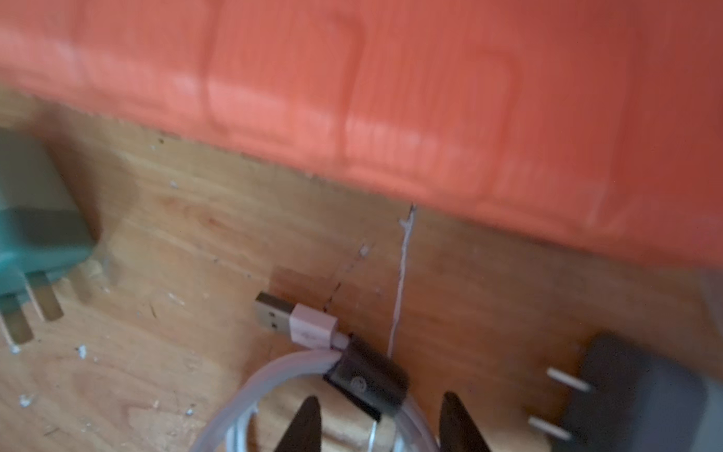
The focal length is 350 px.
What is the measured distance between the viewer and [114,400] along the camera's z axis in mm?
129

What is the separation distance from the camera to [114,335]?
0.423ft

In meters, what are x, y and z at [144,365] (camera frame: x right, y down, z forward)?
(-0.075, 0.045, 0.127)

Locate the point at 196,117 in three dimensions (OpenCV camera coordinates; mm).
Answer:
(-32, -20, 70)

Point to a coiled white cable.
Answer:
(219, 424)

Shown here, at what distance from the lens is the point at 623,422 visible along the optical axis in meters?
0.08

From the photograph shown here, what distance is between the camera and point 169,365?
12.5 cm

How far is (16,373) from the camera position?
135 millimetres

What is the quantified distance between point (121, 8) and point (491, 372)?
0.404 ft

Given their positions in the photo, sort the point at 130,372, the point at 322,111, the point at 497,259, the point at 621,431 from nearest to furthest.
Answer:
the point at 322,111 → the point at 621,431 → the point at 497,259 → the point at 130,372

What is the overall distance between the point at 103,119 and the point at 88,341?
0.241ft

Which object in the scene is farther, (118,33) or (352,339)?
(352,339)

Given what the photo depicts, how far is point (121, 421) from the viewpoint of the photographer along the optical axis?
12.8cm

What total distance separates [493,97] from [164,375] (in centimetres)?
13.2

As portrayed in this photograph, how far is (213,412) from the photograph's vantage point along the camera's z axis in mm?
122

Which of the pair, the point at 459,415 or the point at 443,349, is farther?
the point at 443,349

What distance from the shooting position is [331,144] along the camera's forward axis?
63 mm

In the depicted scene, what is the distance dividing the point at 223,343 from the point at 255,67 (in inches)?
3.60
